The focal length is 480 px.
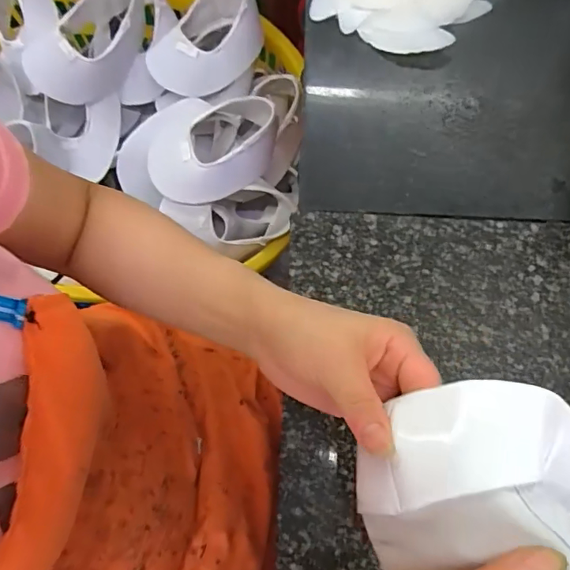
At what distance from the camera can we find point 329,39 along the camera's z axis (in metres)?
0.488

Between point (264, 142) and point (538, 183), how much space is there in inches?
13.22

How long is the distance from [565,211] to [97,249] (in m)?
0.381

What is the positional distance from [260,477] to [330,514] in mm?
151

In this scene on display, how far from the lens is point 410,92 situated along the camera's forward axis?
46.0cm

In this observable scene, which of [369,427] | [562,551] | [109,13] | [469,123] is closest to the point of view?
[562,551]

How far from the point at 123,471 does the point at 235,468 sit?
104 millimetres

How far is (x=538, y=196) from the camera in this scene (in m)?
0.413

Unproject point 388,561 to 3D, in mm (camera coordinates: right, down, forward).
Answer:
(55, 147, 237)

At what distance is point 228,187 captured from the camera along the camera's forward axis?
638 millimetres

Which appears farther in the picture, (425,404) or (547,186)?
(547,186)

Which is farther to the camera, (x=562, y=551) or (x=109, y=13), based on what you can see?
(x=109, y=13)

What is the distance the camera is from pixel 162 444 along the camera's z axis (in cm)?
43.4

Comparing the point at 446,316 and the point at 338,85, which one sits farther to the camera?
the point at 338,85

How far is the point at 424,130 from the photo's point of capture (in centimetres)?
44.5

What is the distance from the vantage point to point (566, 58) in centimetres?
46.1

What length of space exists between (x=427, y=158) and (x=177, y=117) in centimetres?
37.1

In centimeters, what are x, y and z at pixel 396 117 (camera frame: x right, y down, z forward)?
(10.4, -15.0, 45.4)

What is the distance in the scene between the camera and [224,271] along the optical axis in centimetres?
32.4

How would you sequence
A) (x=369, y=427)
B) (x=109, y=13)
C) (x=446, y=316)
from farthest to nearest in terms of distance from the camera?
1. (x=109, y=13)
2. (x=446, y=316)
3. (x=369, y=427)

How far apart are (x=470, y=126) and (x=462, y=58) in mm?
74

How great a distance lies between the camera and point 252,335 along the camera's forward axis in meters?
0.295

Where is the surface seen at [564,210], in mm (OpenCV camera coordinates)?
(243, -63, 407)
